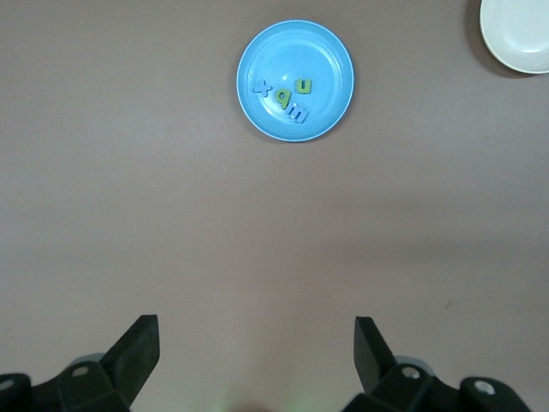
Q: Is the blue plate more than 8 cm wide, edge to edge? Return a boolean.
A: True
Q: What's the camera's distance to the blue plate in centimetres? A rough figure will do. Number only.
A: 58
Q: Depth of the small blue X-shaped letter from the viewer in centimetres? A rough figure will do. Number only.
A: 58
